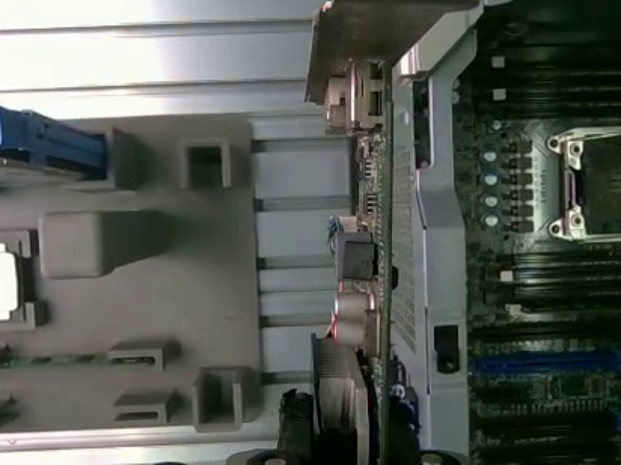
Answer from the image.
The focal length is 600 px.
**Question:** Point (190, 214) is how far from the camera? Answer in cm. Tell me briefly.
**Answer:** Around 39.7 centimetres.

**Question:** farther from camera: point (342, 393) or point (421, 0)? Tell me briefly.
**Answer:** Farther: point (342, 393)

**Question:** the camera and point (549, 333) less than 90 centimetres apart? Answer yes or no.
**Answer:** yes

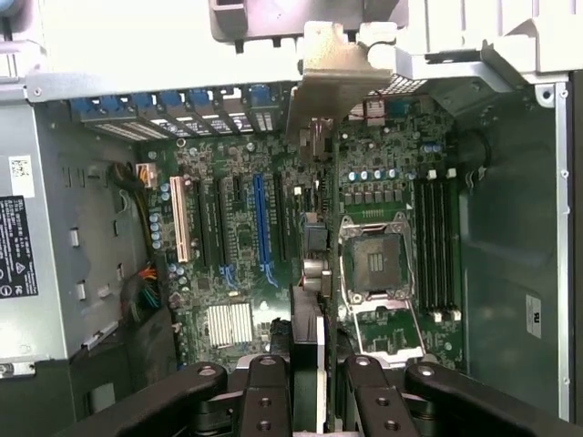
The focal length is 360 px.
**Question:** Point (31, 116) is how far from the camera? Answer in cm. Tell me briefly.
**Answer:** Around 21.8 centimetres.

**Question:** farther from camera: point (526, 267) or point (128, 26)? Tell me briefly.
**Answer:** Farther: point (128, 26)

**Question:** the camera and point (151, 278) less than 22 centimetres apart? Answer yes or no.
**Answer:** no

